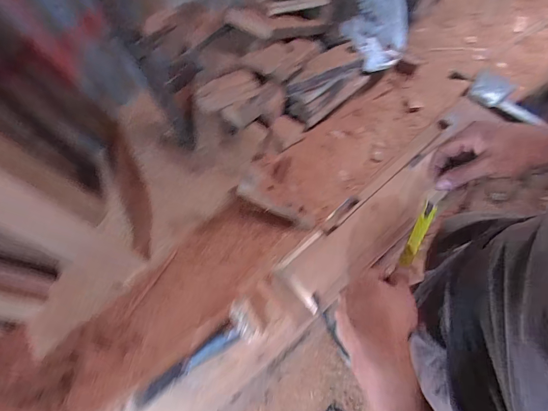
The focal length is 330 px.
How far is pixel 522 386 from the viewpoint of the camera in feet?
0.701

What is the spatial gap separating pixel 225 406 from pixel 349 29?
143.4cm

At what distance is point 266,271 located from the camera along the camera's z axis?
1.100m

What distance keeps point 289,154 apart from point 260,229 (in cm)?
30.9

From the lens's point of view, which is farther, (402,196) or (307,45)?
(307,45)

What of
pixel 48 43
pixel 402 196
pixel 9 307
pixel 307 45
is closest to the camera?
pixel 402 196

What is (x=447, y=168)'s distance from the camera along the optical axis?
0.439m

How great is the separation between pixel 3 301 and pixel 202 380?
80.4 cm

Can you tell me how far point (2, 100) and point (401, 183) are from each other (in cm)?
92.3

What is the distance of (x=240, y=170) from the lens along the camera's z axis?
120.9cm

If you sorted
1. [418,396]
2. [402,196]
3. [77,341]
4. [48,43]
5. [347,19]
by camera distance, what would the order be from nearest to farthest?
[418,396]
[402,196]
[48,43]
[77,341]
[347,19]

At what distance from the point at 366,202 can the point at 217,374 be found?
0.342 meters

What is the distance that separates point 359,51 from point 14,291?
4.630ft

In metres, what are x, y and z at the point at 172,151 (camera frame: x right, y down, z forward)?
(-0.342, -0.185, 1.127)

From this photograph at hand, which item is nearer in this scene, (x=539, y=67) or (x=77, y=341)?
(x=77, y=341)

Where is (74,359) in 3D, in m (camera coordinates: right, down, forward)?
(-0.650, 0.500, 1.084)

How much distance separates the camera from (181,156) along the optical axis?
1.142 metres

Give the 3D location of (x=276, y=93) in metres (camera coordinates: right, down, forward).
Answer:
(0.011, -0.401, 1.184)

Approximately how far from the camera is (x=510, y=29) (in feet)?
5.134

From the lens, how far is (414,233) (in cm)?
44.4

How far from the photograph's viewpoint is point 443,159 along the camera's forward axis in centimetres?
43.8

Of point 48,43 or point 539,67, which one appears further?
point 539,67

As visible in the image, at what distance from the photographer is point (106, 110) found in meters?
0.983
